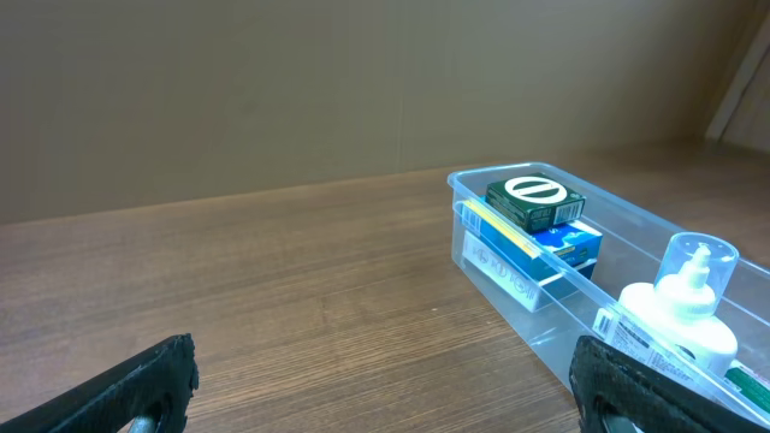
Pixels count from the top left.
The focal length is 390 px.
Question: distance gripper fingertips→the bottle near (x=675, y=304)? Give it in centimetres. Digits only.
Answer: 20.6

Question: Is the green box near (x=533, y=200) on the gripper's right or left side?
Answer: right

Question: In order to align with the container near (x=638, y=232), should the arm translate left or right?
Answer: right

Question: What's the approach-axis offset to the green box near (x=533, y=200) from the fingertips? Give it in centimetres. Digits only.
Answer: 25.1

